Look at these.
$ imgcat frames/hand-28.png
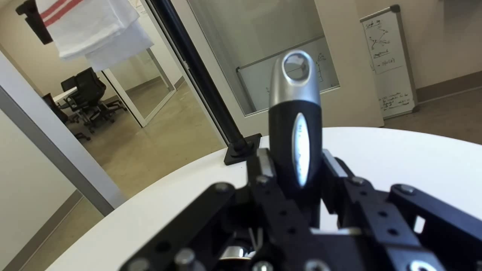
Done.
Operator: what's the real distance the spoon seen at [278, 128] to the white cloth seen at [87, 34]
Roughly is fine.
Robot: As the crow flies, the spoon seen at [278, 128] to the white cloth seen at [87, 34] is 0.5 meters.
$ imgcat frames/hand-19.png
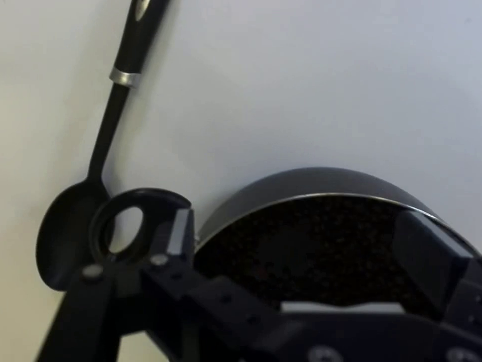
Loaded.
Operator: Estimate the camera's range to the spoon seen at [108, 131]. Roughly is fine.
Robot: The spoon seen at [108, 131] sits 0.3 meters from the camera.
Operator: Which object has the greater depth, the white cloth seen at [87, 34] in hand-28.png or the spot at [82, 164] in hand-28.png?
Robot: Looking at the white cloth seen at [87, 34] in hand-28.png and the spot at [82, 164] in hand-28.png, the one further back is the spot at [82, 164] in hand-28.png.
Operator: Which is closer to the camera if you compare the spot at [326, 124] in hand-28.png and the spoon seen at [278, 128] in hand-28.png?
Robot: Between the spot at [326, 124] in hand-28.png and the spoon seen at [278, 128] in hand-28.png, the one closer to the camera is the spoon seen at [278, 128] in hand-28.png.
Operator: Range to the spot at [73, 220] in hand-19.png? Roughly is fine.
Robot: The distance between the lens and the spot at [73, 220] in hand-19.png is 0.3 meters.
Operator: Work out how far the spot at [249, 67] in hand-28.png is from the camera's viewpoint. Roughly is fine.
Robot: The range from the camera to the spot at [249, 67] in hand-28.png is 1.8 meters.
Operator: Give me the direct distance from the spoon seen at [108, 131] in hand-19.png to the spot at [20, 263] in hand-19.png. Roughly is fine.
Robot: Taking depth into account, the spoon seen at [108, 131] in hand-19.png and the spot at [20, 263] in hand-19.png are 0.2 meters apart.
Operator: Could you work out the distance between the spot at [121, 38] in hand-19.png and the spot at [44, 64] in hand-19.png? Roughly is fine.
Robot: The spot at [44, 64] in hand-19.png lies at a distance from the spot at [121, 38] in hand-19.png of about 0.1 meters.
